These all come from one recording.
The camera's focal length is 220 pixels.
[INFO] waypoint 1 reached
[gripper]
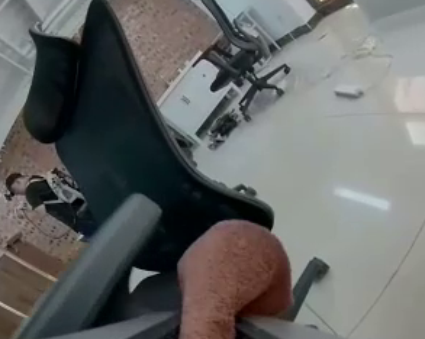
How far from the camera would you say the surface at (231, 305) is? 0.08 meters
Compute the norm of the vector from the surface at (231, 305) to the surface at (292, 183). 1.04 meters
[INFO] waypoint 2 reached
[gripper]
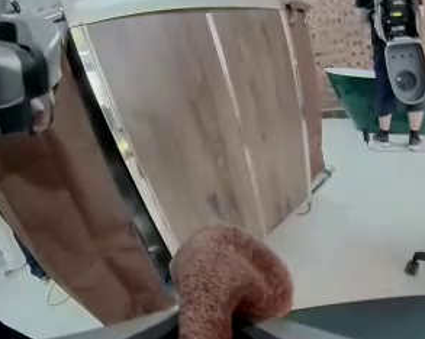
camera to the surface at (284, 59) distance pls 0.78 meters
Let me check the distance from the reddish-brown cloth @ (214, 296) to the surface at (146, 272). 0.60 meters
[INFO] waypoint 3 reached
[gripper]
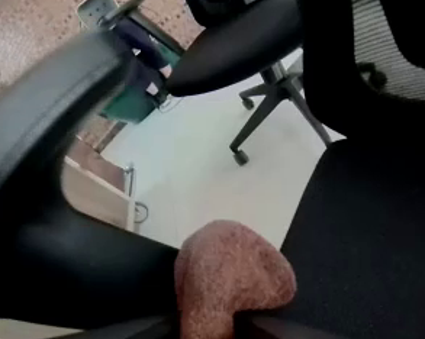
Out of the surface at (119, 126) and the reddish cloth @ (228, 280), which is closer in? the reddish cloth @ (228, 280)
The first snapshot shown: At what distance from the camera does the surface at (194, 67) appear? 2.98 meters
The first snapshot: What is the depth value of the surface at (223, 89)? 3.18 meters
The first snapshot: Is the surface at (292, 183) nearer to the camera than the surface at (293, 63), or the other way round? the surface at (292, 183)
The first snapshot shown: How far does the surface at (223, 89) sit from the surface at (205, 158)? 1.32 meters
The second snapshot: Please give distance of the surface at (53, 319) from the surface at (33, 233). 1.02 meters
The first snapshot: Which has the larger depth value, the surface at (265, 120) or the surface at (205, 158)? the surface at (205, 158)
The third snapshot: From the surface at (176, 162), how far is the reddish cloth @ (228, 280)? 1.30 meters
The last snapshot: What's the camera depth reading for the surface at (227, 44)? 0.58 meters
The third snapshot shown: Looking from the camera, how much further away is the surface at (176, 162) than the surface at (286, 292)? 1.26 meters
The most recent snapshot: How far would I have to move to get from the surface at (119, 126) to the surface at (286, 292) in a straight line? 3.27 meters
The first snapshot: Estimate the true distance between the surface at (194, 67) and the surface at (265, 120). 1.70 meters
